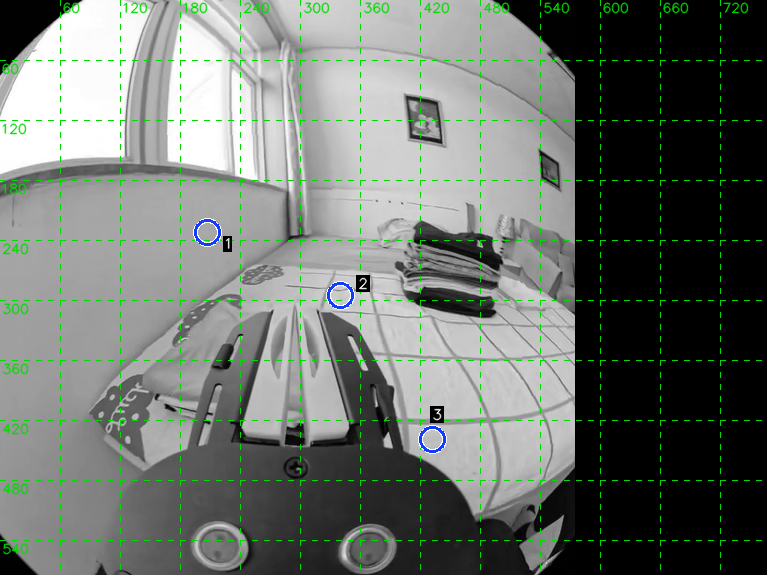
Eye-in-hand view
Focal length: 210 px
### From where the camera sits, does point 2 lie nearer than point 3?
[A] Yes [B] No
B

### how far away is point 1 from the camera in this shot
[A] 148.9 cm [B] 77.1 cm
B

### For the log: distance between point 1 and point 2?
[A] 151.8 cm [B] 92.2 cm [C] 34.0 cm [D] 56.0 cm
D

